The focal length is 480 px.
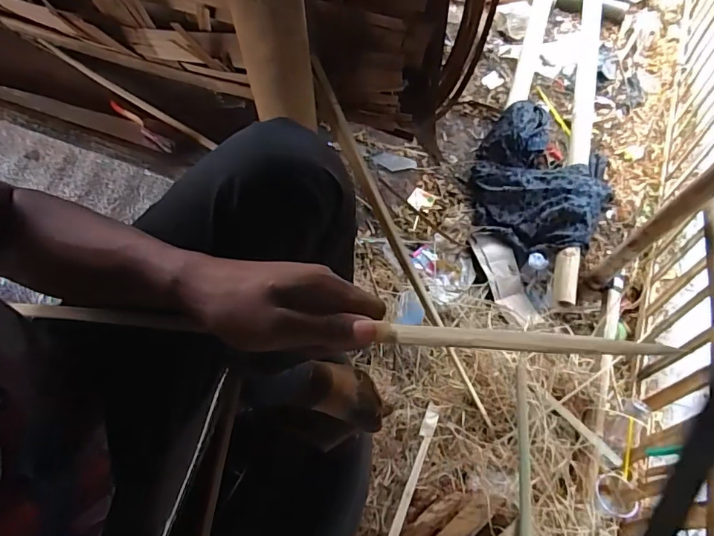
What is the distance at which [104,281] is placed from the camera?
0.34 metres

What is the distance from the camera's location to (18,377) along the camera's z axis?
33.6 centimetres

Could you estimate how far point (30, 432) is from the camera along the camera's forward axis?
33.9cm

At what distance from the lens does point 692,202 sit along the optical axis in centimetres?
95.4

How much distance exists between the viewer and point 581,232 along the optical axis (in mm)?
1269

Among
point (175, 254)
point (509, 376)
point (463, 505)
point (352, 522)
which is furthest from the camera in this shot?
point (509, 376)

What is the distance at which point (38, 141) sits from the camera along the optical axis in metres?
0.76

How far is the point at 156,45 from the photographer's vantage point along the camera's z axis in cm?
67.1

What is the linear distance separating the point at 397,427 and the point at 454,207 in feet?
2.19

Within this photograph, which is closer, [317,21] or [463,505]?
[317,21]

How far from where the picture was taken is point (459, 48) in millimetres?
889

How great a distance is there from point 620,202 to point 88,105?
142.2cm

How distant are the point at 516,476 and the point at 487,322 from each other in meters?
0.39

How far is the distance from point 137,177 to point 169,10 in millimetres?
246

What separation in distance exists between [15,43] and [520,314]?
1.25 metres

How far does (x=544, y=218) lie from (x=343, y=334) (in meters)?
1.18

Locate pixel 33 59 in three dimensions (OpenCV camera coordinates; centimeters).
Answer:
(-59.5, -38.3, 87.9)

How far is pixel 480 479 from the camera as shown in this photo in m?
1.06

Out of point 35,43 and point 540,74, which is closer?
point 35,43

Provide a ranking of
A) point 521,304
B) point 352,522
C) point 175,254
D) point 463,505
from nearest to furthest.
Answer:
point 175,254
point 352,522
point 463,505
point 521,304

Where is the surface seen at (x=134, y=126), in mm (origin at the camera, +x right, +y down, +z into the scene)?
(-366, -232, 787)

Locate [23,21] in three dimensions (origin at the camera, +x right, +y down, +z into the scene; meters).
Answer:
(-0.511, -0.378, 0.731)

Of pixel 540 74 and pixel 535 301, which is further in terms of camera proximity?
pixel 540 74
